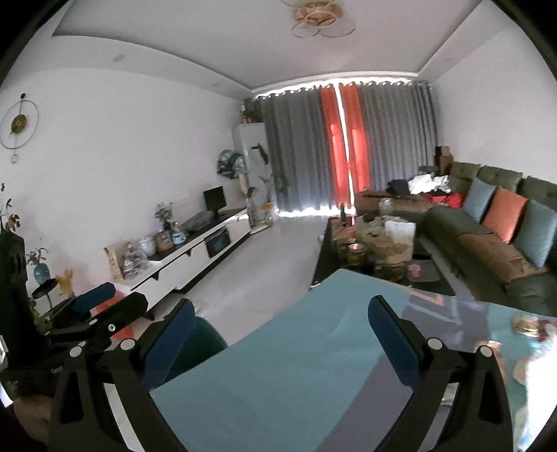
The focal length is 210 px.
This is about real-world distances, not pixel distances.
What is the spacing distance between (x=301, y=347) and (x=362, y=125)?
12.132ft

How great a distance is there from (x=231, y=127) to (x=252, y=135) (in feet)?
1.35

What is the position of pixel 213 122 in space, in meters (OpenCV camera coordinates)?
(-1.038, -1.829, 2.791)

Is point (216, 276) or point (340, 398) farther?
point (216, 276)

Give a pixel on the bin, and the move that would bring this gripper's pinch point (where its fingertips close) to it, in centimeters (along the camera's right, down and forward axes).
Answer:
(205, 341), offset (-17.3, 19.1, 30.2)

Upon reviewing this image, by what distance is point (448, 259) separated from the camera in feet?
4.56

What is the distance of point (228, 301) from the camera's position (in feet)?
5.60

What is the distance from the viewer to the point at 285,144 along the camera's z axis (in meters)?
3.54

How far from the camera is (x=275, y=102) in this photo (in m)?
3.29

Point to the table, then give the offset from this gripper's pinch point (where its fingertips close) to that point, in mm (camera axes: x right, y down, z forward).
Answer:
(296,375), offset (19, 136, 108)

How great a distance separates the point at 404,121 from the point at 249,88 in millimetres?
2703

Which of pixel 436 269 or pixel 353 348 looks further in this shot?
pixel 436 269

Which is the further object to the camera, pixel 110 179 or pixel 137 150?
pixel 137 150

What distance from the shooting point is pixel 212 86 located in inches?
96.43

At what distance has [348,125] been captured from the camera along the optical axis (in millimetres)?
3092

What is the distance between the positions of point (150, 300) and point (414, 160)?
4.07 meters

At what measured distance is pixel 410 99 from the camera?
2.53 meters

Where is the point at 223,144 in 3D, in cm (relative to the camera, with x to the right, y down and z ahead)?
(-91.8, -155.6, 308.9)

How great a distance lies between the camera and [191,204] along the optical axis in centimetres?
247.8
